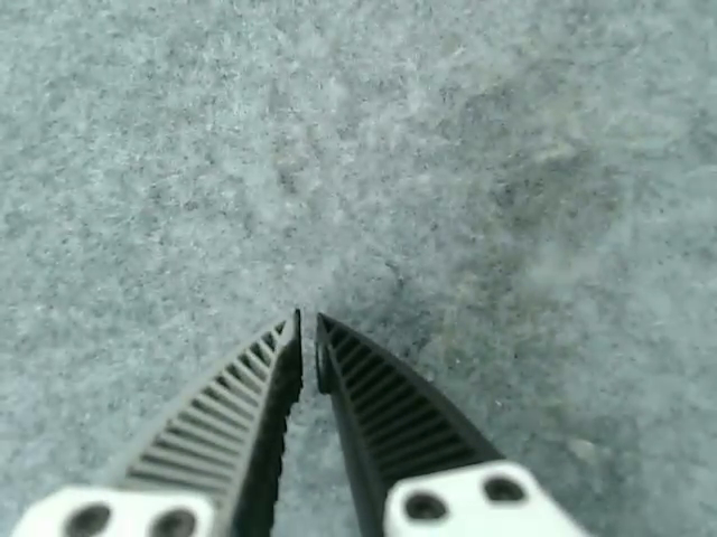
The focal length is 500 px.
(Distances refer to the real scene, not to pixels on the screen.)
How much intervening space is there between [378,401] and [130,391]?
89 mm

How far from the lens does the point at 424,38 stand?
16.6 cm

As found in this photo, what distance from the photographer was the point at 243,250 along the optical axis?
15.6 centimetres

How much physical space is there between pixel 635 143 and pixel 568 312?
0.191 feet

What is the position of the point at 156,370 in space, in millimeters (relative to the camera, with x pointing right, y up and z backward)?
(-60, -29, -152)

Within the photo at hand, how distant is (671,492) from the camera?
0.146 meters

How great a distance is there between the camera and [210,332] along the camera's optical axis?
153 mm

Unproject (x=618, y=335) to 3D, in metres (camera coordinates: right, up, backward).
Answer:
(0.078, -0.019, -0.152)

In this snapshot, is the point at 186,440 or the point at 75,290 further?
the point at 75,290

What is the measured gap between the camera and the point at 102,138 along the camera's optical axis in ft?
0.538

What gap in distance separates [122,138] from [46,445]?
0.318 feet

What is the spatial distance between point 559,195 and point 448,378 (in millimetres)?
67

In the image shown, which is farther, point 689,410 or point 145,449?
point 689,410

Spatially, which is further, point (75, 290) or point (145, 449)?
point (75, 290)

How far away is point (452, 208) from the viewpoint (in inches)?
6.21

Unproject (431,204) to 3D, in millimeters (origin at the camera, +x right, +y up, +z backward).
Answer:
(24, 21, -158)

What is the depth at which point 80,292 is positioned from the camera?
0.156 m

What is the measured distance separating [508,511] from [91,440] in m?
0.127

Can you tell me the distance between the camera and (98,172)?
16.2cm

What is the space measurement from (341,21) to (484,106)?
0.181 feet

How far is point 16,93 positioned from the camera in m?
0.170
